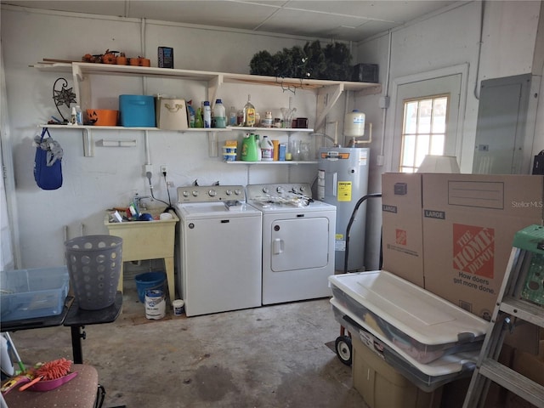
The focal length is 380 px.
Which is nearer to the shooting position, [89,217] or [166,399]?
[166,399]

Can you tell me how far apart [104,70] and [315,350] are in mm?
2895

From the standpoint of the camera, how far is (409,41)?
3.46 metres

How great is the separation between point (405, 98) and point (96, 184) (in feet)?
9.73

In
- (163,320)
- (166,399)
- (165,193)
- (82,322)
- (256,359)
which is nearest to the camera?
(82,322)

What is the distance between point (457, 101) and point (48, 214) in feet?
11.9

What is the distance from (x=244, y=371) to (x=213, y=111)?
2300mm

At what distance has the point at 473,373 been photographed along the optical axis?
5.07 feet

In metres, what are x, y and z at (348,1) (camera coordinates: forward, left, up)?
(2.90, -0.58, 1.54)

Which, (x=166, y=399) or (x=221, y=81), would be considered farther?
(x=221, y=81)

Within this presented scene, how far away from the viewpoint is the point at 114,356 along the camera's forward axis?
8.65 feet

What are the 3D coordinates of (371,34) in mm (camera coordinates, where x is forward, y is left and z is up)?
(3852, -999, 1711)

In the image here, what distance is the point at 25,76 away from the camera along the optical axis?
323cm

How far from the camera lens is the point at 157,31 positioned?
11.5 feet

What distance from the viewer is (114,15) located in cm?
337

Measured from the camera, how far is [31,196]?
133 inches

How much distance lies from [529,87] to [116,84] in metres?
3.23

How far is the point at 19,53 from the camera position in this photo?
10.5 feet

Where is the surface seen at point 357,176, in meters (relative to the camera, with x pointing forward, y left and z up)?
(3.81, -0.85, 0.28)

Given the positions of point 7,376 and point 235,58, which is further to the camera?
point 235,58

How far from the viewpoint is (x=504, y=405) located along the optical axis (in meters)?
1.69

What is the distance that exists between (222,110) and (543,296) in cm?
290

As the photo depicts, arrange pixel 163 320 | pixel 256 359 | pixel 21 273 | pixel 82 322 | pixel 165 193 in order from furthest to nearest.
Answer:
1. pixel 165 193
2. pixel 163 320
3. pixel 256 359
4. pixel 21 273
5. pixel 82 322
